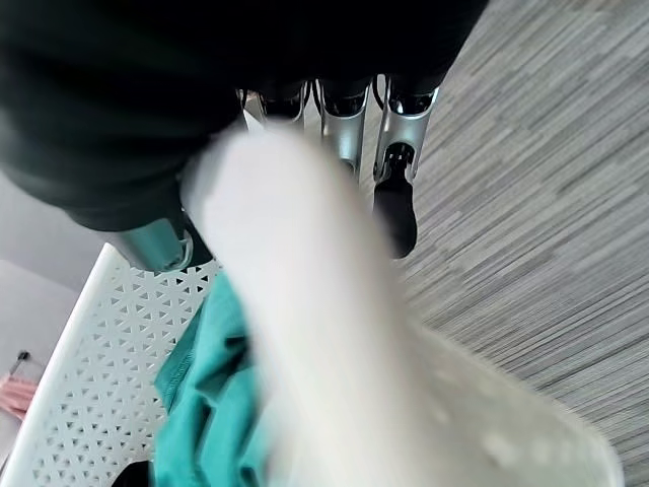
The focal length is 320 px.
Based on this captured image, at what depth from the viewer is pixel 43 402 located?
17.5cm

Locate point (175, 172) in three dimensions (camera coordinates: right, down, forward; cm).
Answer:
(-3.0, -2.0, 7.2)

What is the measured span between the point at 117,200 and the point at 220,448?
0.332 ft

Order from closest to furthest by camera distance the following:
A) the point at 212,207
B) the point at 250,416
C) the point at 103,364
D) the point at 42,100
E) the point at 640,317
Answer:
the point at 42,100 < the point at 212,207 < the point at 250,416 < the point at 103,364 < the point at 640,317

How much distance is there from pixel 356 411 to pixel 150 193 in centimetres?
6.2

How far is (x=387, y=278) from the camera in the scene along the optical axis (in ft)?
0.23

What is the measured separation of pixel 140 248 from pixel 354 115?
81 millimetres

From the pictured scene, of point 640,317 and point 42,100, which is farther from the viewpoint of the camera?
point 640,317

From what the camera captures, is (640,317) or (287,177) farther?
(640,317)

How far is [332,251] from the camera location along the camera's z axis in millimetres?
63

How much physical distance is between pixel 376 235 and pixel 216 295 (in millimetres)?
79

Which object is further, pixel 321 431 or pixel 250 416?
pixel 250 416

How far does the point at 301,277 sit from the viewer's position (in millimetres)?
64

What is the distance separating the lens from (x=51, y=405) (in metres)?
0.17

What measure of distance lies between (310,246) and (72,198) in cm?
5.0

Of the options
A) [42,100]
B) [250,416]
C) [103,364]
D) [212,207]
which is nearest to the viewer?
[42,100]

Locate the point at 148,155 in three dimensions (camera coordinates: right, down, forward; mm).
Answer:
(-32, -21, 63)

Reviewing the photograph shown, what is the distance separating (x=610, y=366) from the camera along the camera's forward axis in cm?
62.1

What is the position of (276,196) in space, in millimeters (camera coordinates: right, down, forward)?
(-7, -13, 68)

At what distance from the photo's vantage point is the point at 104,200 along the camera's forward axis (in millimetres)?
68

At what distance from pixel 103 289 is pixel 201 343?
71 millimetres

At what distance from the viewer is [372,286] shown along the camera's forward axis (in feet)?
0.21

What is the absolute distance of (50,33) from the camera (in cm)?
4.2
